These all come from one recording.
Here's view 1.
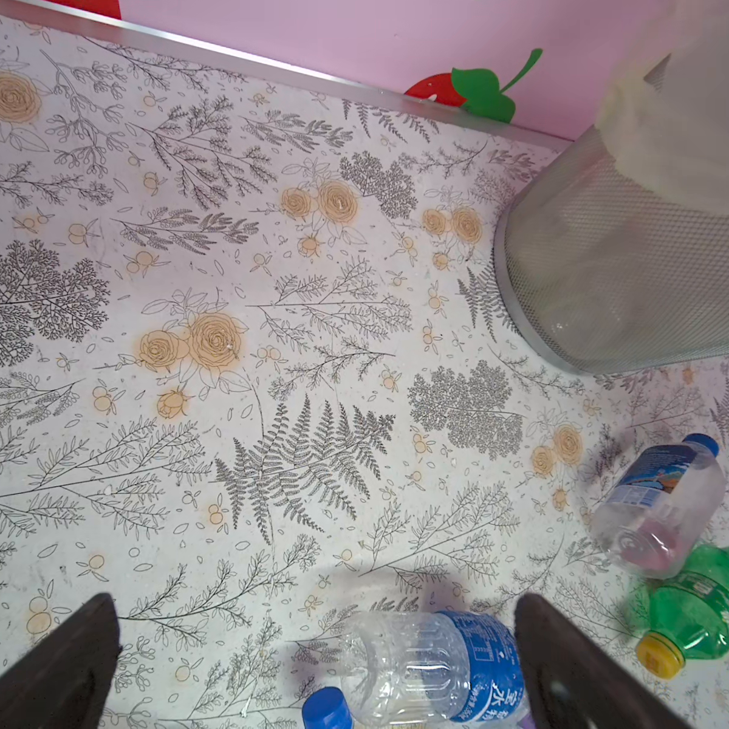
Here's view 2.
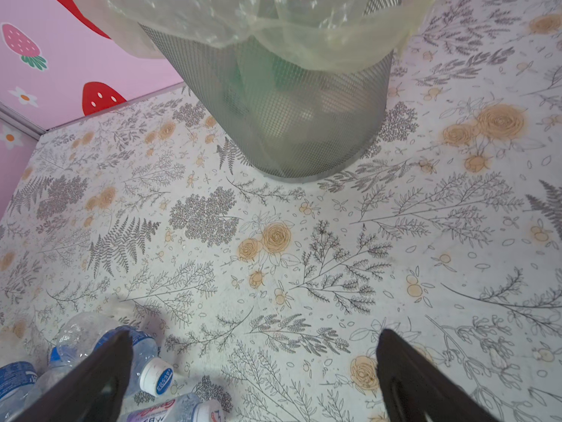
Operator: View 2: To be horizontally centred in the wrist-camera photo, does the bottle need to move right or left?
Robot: right
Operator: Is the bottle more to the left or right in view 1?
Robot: right
